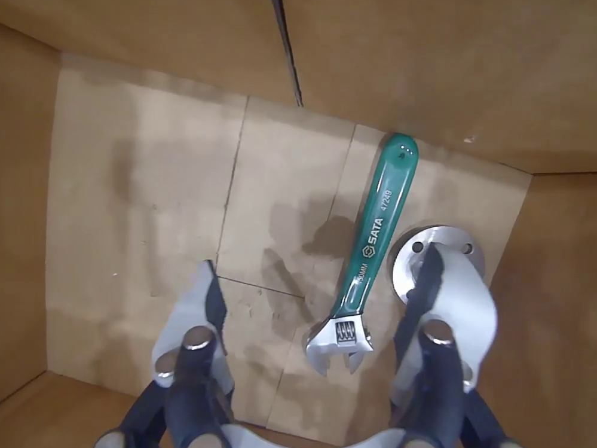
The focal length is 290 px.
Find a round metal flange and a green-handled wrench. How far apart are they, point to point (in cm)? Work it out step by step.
Round metal flange: at (407, 250), depth ≈ 16.9 cm
Green-handled wrench: at (374, 237), depth ≈ 16.6 cm
Difference in the image plane ≈ 2.1 cm
Depth difference = 16.9 - 16.6 = 0.3 cm
Total distance = √(difference in the image plane² + depth difference²) = √(2.1² + 0.3²) = 2.1 cm
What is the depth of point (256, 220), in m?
0.175
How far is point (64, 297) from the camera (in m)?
0.190
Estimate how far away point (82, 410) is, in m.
0.186
